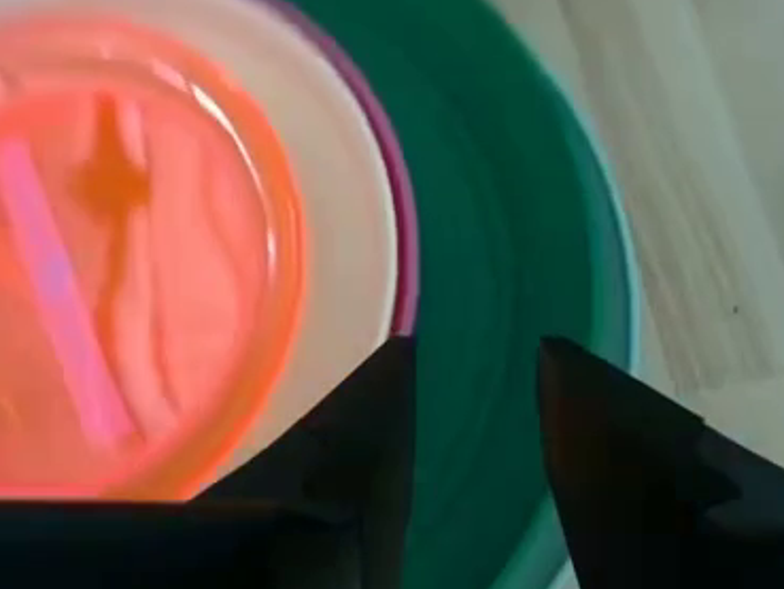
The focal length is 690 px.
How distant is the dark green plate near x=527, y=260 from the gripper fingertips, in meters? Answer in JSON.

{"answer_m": 0.095}

